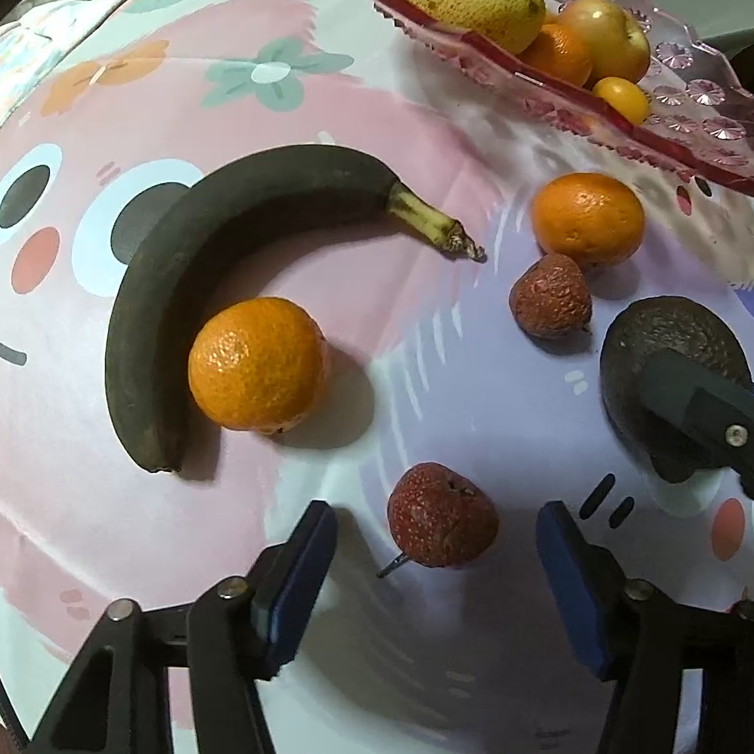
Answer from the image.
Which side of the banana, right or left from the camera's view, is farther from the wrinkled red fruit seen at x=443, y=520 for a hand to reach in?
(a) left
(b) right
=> a
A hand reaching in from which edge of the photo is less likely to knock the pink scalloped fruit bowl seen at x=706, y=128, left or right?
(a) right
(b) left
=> b
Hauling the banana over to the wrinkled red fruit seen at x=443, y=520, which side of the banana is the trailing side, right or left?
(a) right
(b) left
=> b
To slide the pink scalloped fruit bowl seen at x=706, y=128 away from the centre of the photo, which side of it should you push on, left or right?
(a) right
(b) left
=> b
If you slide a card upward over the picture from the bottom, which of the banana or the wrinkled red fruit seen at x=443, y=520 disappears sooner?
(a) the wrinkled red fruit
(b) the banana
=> a
